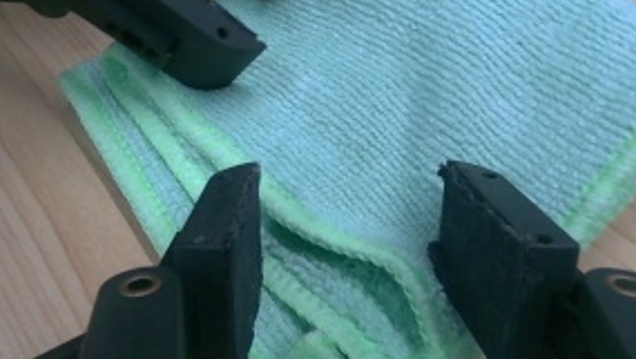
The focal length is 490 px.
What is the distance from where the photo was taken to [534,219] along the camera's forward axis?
2.79 inches

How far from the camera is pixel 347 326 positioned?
8.5cm

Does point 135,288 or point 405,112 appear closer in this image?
point 135,288

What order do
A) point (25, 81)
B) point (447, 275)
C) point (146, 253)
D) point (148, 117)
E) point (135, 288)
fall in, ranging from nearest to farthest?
point (135, 288) < point (447, 275) < point (146, 253) < point (148, 117) < point (25, 81)

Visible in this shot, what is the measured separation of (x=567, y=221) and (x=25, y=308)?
119 mm

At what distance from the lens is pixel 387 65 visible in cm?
11.0

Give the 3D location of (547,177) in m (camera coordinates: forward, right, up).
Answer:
(0.092, 0.043, 0.000)

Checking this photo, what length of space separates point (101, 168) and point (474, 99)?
0.10 meters

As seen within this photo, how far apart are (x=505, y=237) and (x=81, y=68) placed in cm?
13.1

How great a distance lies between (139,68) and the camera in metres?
0.14

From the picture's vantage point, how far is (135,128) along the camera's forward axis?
0.13 meters

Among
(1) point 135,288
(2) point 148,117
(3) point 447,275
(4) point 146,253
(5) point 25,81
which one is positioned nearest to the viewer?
(1) point 135,288

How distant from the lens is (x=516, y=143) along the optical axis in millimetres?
95

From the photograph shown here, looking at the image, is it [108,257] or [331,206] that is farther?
[108,257]

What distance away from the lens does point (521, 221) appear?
7.0 centimetres

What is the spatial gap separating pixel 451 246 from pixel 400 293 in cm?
1.2

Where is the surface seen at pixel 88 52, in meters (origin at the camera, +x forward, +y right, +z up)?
(0.160, -0.077, 0.043)

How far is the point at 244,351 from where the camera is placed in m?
0.07

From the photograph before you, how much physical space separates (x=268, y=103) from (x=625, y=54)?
0.08 m

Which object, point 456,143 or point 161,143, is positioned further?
point 161,143

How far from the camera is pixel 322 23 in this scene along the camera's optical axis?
13.5 cm

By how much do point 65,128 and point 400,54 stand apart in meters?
0.10

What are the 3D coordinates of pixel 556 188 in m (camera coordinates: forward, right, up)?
(0.091, 0.044, -0.002)
